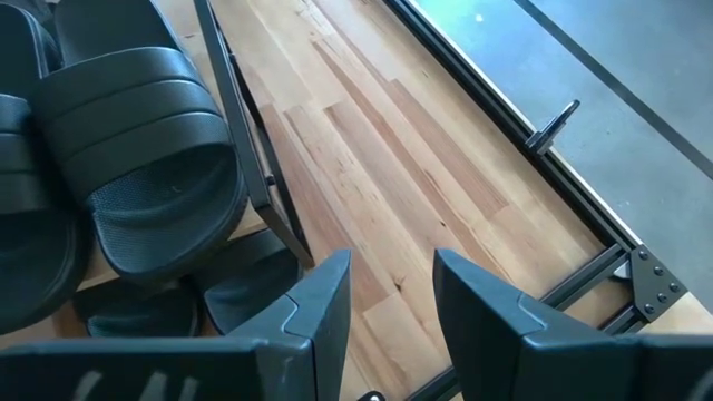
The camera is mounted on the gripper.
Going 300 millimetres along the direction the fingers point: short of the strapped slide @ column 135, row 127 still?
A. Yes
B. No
B
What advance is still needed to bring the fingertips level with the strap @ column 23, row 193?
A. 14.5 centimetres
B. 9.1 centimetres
B
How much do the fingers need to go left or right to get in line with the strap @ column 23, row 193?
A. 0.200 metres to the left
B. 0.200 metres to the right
A
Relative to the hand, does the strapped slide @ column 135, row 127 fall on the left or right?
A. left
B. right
A
